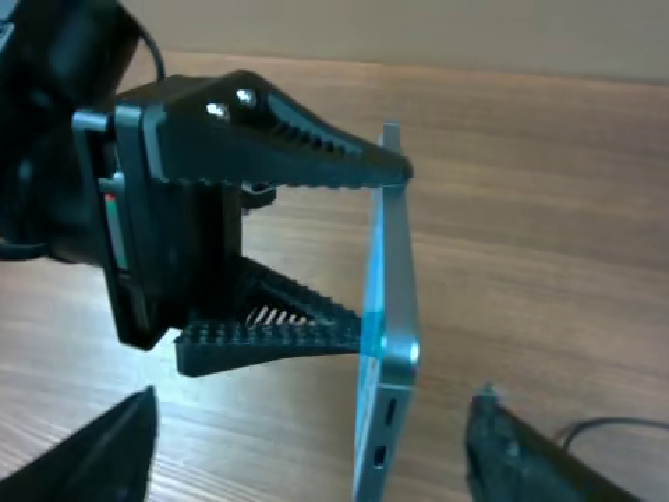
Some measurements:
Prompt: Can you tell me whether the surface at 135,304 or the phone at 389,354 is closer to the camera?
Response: the phone at 389,354

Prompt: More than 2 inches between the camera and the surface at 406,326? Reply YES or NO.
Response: YES

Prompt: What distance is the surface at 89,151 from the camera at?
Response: 14.2 centimetres

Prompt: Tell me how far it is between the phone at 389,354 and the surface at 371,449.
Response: 3.0 centimetres

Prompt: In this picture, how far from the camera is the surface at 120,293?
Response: 17.2 centimetres

